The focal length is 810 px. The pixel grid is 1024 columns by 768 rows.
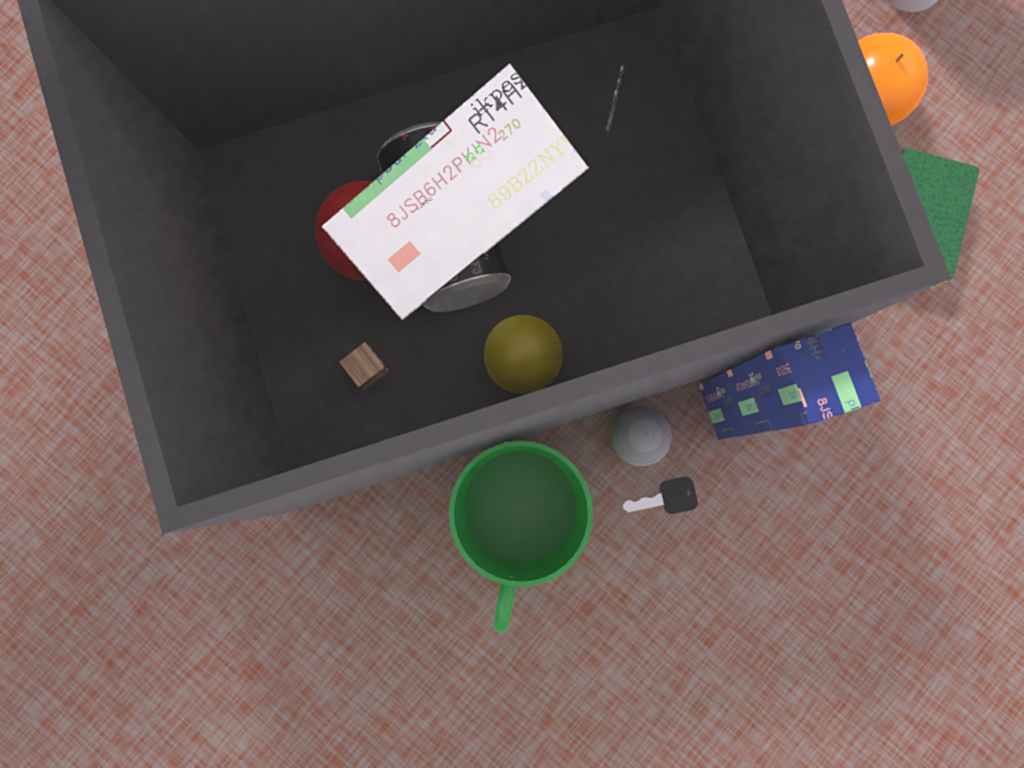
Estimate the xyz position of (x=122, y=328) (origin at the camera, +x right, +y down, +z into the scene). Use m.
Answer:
(-0.190, -0.027, 0.396)

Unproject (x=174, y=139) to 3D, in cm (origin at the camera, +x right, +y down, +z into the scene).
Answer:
(-24.0, -17.4, 57.8)

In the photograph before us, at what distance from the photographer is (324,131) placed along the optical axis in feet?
2.077

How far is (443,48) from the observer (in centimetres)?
60.2

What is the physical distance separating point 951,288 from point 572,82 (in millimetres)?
332

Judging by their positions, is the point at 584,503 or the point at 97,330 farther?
the point at 97,330

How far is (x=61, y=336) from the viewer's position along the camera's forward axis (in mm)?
619

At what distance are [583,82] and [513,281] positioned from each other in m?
0.168

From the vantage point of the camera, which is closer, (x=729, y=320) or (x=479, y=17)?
(x=479, y=17)

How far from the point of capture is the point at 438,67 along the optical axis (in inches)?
24.65

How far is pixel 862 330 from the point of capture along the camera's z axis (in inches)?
24.27

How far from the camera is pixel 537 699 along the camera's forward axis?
588 mm

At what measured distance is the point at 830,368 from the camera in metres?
0.421

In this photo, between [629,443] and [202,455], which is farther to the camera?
[629,443]

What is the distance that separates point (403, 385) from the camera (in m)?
0.611

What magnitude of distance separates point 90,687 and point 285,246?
0.354 meters

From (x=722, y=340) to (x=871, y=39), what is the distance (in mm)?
337
